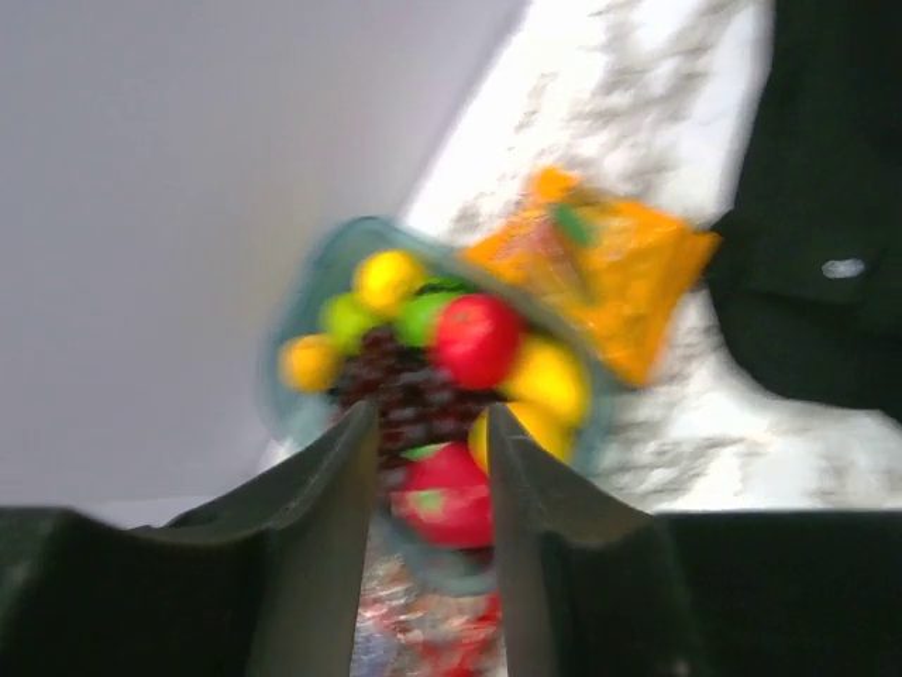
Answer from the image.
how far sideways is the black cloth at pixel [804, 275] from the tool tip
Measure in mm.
Right: 257 millimetres
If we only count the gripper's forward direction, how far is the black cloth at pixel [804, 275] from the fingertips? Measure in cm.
21 centimetres
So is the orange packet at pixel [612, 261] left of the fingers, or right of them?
Right
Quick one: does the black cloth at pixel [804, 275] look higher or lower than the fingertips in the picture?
Higher
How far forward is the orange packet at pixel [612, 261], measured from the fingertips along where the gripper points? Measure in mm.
243 millimetres
